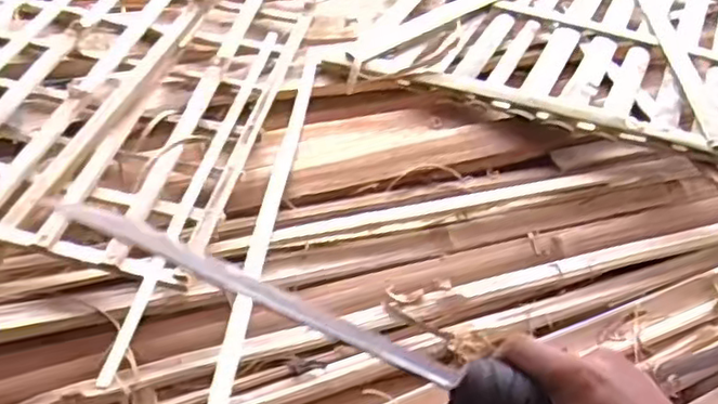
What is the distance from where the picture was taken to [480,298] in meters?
0.68

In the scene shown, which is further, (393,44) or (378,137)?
(393,44)

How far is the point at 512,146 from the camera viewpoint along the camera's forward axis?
0.78 metres

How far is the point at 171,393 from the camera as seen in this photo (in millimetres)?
634

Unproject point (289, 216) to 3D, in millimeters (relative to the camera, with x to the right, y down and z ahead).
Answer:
(-69, 14, 733)

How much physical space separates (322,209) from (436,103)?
19.9cm

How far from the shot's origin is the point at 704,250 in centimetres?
71.1

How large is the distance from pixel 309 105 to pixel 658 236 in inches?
16.48

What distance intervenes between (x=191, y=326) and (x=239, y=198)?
14.4cm

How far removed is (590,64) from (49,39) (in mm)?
644

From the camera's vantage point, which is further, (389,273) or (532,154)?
(532,154)

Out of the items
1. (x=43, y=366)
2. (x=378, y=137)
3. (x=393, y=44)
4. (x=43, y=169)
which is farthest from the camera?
(x=393, y=44)

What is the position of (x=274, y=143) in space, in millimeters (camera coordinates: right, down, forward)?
(-91, -64, 792)

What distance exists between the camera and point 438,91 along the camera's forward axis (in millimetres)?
823

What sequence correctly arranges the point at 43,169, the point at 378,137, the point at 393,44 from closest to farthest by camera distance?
1. the point at 43,169
2. the point at 378,137
3. the point at 393,44

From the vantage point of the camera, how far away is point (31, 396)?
2.041 ft

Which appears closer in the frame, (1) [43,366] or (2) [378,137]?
(1) [43,366]

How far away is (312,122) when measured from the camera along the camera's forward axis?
0.83 meters

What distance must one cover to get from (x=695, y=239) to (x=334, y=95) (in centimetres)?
43.7

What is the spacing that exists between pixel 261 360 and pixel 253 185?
193 mm

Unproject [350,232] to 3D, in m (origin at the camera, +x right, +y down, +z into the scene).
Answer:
(-0.008, 0.031, 0.732)

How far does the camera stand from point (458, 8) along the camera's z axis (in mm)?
965

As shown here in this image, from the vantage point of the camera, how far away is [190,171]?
74.6 cm
